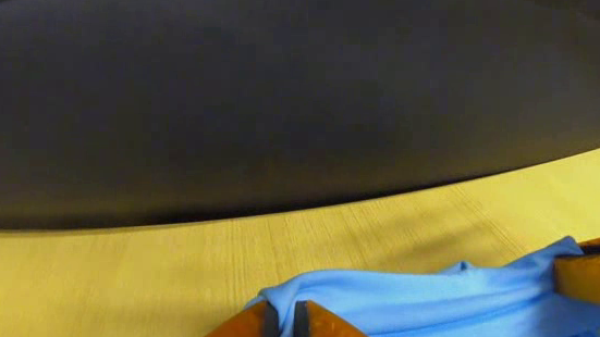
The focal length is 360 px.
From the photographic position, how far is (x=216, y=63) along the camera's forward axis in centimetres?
21.4

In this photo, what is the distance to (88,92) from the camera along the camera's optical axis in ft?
0.68

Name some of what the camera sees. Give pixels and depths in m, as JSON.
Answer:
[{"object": "light blue shirt", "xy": [464, 320], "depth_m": 0.172}]

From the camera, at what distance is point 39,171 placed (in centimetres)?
24.7

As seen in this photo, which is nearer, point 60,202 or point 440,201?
point 60,202

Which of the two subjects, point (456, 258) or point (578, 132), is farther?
point (578, 132)

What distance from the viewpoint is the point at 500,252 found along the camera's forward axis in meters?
0.28

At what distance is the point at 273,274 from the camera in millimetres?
275

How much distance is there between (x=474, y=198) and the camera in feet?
1.15

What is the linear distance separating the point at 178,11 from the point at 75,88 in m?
0.10

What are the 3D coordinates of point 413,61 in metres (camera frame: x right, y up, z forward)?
(0.084, 0.089, 0.236)

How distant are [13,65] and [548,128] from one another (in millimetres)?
521

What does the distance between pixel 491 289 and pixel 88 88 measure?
302mm

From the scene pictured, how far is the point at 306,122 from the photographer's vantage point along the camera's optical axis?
0.864 ft

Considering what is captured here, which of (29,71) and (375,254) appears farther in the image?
(375,254)

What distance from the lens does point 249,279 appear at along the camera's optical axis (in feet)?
0.88

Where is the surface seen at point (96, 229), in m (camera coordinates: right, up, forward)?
(-0.213, -0.077, 0.318)

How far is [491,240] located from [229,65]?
28.9cm
